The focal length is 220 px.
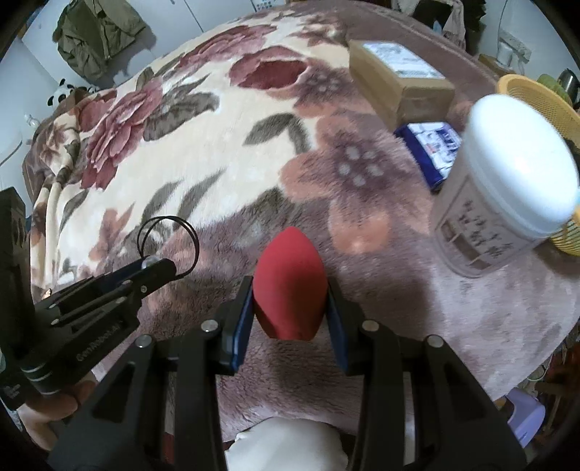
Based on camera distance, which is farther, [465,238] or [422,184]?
[422,184]

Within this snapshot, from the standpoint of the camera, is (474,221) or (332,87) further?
(332,87)

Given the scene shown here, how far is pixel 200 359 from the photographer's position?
60 mm

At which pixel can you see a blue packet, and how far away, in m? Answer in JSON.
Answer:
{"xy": [435, 149], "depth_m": 0.203}

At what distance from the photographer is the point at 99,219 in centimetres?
37.1

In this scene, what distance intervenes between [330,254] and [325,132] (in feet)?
0.517

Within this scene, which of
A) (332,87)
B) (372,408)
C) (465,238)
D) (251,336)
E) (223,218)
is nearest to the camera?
(372,408)

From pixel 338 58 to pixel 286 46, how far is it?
0.463 feet

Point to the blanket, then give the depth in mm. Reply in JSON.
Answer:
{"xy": [203, 152], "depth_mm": 311}

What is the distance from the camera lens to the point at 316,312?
3.89 inches

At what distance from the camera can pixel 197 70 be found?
1.612ft

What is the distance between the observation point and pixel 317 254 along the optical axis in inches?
4.28

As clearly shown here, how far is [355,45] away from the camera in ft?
0.811

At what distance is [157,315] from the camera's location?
0.247 metres

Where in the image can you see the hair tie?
[169,239]

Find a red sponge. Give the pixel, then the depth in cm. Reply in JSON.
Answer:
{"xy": [289, 286], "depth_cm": 10.0}

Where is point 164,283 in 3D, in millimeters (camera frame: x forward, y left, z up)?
(151, 95, -41)

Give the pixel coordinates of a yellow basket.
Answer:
(544, 98)

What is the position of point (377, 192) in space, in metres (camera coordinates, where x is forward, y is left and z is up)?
(0.216, -0.094, 0.040)

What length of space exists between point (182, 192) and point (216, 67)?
42.4 cm

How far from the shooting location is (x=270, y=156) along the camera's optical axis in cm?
28.0

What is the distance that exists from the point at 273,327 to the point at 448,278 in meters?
0.172

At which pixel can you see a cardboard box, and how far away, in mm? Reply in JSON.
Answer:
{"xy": [399, 80], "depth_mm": 189}
